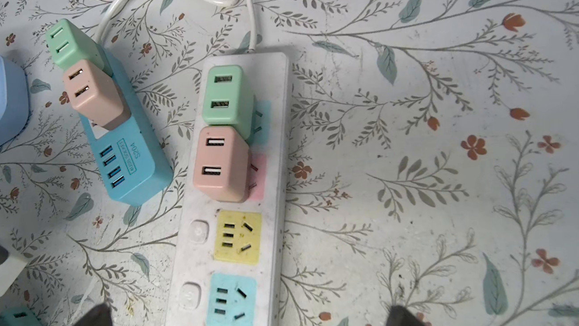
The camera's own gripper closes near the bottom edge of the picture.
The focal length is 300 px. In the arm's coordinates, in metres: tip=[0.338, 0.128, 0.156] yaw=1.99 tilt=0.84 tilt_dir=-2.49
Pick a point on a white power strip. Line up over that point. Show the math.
White power strip: pixel (230, 214)
Going straight down, the gripper lands at: (294, 288)
Offset right in the picture ≈ -0.041 m
Offset up in the picture ≈ 0.050 m
Picture right, in the arm's axes = (cos(yaw), sin(yaw)) = (cos(1.99), sin(1.99)) = (-0.407, 0.913)
Picture up, in the arm's axes = (-sin(yaw), cos(yaw)) = (-0.913, -0.407)
Move = offset right · picture right + offset up · picture up = -0.041 · (-0.407, 0.913) + 0.050 · (-0.913, -0.407) = (-0.029, -0.058) m
Target = tip + move = (0.338, 0.128) + (-0.029, -0.058) = (0.309, 0.070) m
Length of the move = √((-0.029)² + (-0.058)²) = 0.065 m
Already lined up (within 0.02 m)? 0.065 ≥ 0.02, so no
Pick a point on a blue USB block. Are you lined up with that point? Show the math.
Blue USB block: pixel (130, 163)
Going straight down, the gripper lands at: (294, 288)
Offset right in the picture ≈ -0.132 m
Offset up in the picture ≈ 0.094 m
Picture right, in the arm's axes = (cos(yaw), sin(yaw)) = (cos(1.99), sin(1.99)) = (-0.407, 0.913)
Picture up, in the arm's axes = (-sin(yaw), cos(yaw)) = (-0.913, -0.407)
Move = offset right · picture right + offset up · picture up = -0.132 · (-0.407, 0.913) + 0.094 · (-0.913, -0.407) = (-0.032, -0.159) m
Target = tip + move = (0.338, 0.128) + (-0.032, -0.159) = (0.306, -0.031) m
Length of the move = √((-0.032)² + (-0.159)²) = 0.162 m
Lined up (within 0.02 m)? 0.162 ≥ 0.02, so no
